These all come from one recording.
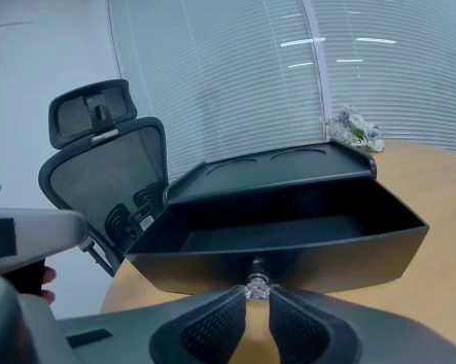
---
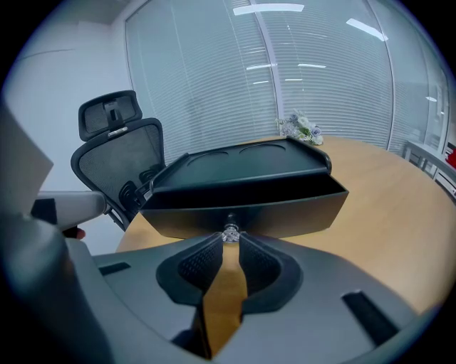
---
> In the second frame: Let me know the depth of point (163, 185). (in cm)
About 13.7 centimeters.
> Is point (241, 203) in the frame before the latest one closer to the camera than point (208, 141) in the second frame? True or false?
True.
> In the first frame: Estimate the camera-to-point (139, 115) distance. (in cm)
About 93.7 centimeters.
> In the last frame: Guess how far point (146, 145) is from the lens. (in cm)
About 48.2 centimeters.
